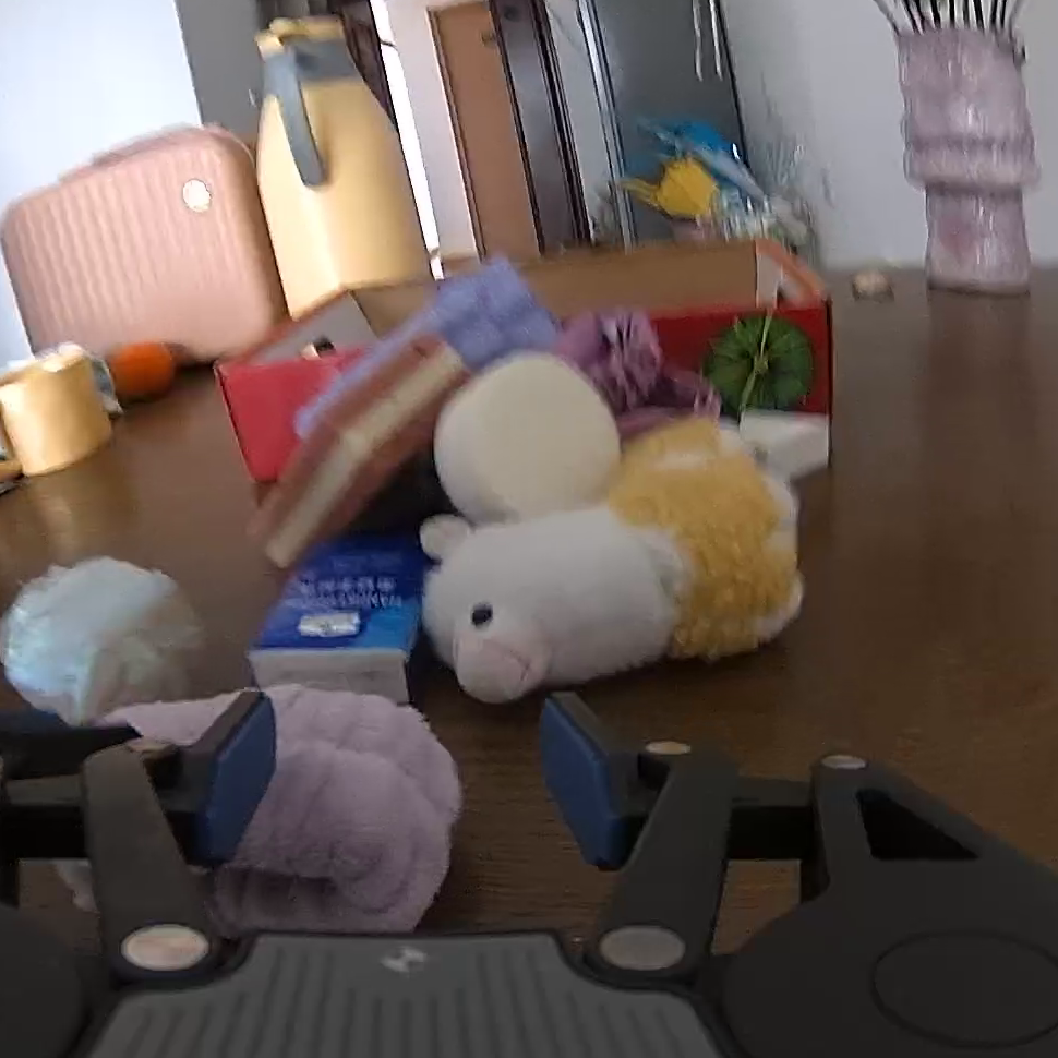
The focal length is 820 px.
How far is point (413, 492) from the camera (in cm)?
30.1
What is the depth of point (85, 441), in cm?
61.6
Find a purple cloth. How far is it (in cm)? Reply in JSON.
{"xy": [614, 349], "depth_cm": 32.4}
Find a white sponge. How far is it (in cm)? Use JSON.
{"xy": [529, 433], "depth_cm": 27.0}
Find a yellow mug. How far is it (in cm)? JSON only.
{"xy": [45, 413], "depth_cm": 58.8}
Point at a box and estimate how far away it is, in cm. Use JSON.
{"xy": [341, 625], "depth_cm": 25.7}
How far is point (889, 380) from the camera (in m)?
0.42
